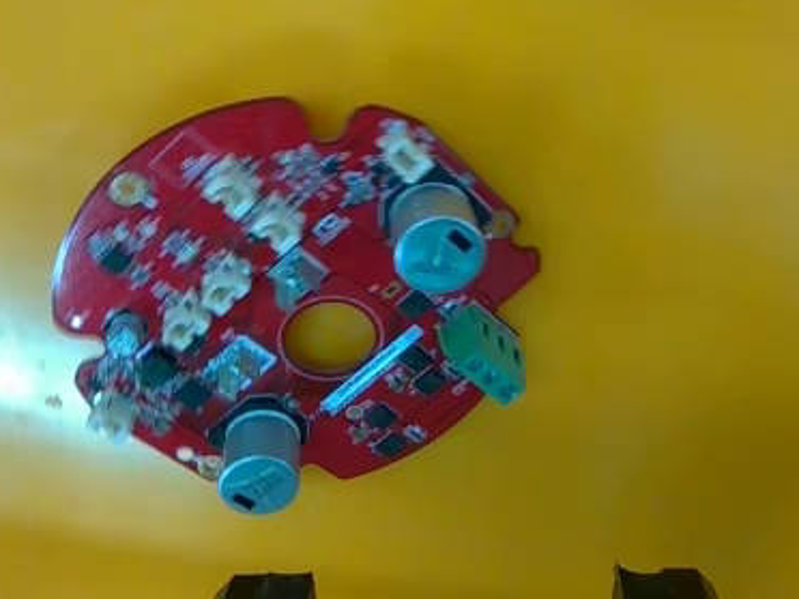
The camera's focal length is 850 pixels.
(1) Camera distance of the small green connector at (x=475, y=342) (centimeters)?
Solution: It's about 16.5 centimeters away.
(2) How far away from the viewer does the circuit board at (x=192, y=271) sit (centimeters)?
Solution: It's about 15.9 centimeters away.
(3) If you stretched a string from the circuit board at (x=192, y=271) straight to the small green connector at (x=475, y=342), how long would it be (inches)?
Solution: Close to 2.2 inches.
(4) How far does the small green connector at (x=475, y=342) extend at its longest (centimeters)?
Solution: Roughly 2.0 centimeters at its longest.
